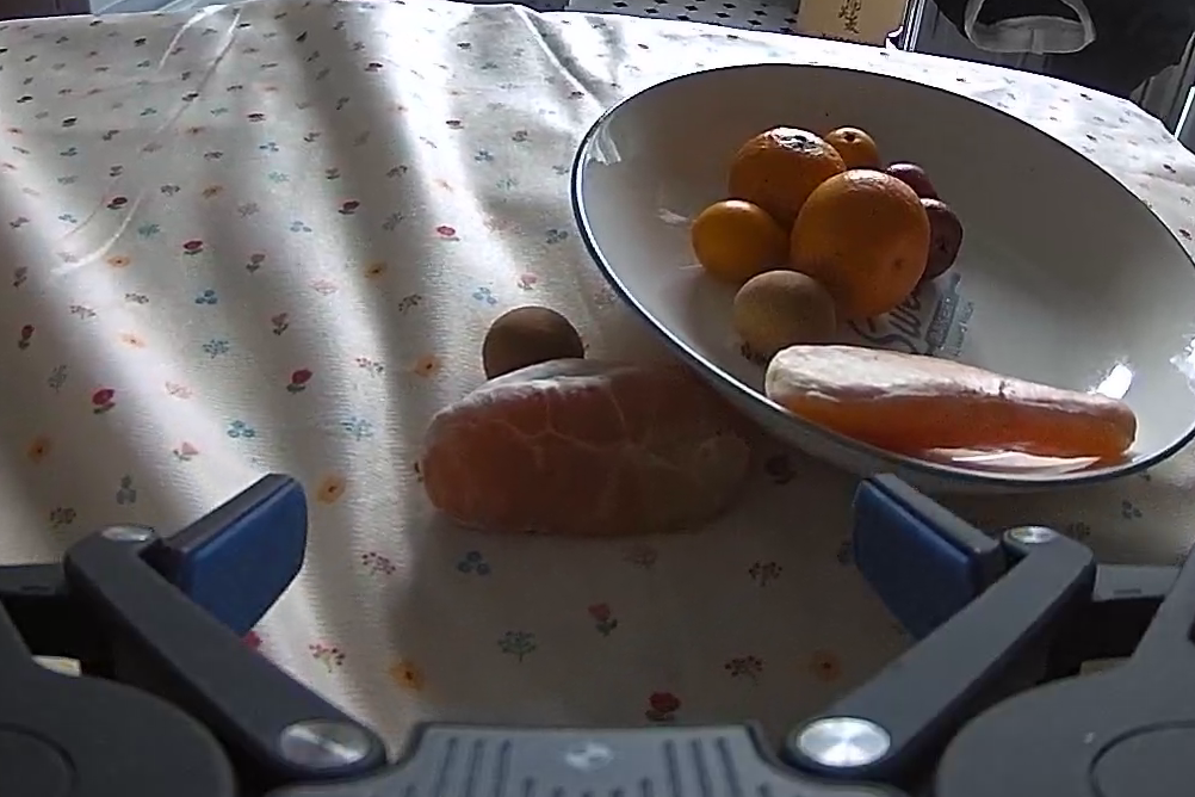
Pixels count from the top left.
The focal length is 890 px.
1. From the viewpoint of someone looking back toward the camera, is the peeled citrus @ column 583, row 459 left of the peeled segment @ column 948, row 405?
no
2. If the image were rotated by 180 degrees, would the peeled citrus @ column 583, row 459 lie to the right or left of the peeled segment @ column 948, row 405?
right
